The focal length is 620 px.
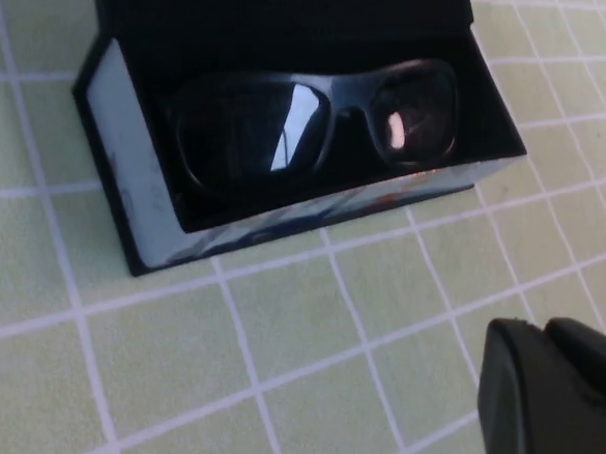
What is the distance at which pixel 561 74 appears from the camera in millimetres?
396

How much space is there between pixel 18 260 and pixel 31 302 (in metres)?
0.014

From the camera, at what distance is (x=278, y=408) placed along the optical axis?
223 mm

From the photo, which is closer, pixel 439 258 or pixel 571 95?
pixel 439 258

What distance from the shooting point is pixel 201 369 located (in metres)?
0.216

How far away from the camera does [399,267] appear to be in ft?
0.897

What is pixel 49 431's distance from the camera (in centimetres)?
18.9

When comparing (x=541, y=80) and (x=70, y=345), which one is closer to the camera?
(x=70, y=345)

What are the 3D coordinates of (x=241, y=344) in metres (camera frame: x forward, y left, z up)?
(0.225, 0.022, -0.043)

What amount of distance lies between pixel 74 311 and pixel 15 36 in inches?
3.85

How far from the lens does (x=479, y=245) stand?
0.303 meters

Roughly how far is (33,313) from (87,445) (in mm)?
44

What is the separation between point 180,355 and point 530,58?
0.941ft

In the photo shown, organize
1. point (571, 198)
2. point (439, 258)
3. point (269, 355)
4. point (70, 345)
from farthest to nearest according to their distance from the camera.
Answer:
point (571, 198) > point (439, 258) > point (269, 355) > point (70, 345)

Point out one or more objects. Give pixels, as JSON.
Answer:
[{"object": "case", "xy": [126, 185]}, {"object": "glasses", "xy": [312, 122]}]

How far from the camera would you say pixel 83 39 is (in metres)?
0.233

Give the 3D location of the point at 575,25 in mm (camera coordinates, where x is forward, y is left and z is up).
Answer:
(428, -183, 136)

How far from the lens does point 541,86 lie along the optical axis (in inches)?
14.91
